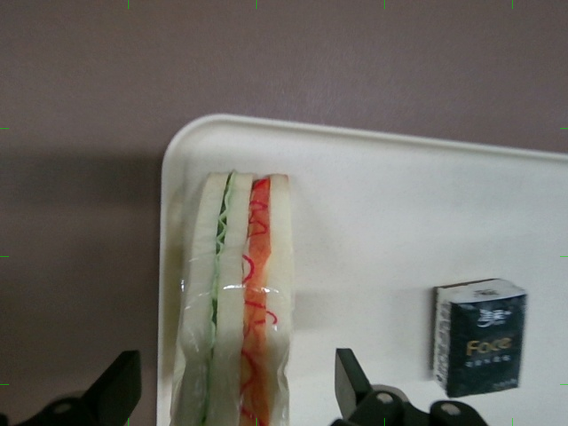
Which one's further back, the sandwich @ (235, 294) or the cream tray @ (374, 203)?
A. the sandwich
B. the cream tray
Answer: B
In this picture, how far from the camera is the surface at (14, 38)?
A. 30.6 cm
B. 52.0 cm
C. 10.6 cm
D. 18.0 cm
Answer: D
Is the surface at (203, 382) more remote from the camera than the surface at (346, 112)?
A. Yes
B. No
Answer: B
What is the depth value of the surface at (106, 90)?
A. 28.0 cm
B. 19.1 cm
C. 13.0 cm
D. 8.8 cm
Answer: B
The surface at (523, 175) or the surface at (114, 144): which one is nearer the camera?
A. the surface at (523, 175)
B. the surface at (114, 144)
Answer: B
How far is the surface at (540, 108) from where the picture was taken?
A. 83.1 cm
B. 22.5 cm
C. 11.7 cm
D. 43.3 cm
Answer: B
